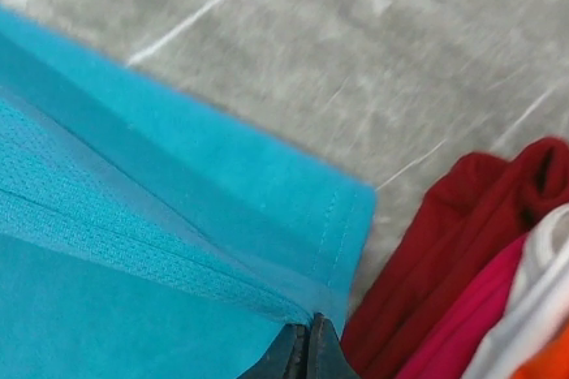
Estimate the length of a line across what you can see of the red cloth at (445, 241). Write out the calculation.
Real span ~ 3.6 cm
Edge pixels: (417, 213), (477, 273)
Span in pixels = sqrt((477 - 417)**2 + (273 - 213)**2) = 85 px
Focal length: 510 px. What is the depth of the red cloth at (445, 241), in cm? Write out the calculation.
Depth = focal length * real span / span in pixels = 510 * 3.6 / 85 = 21.6 cm
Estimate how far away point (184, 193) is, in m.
0.19
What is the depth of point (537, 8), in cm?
22.1
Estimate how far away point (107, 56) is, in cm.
17.5
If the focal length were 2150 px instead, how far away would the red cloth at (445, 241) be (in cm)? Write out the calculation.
Depth = focal length * real span / span in pixels = 2150 * 3.6 / 85 = 91.1 cm
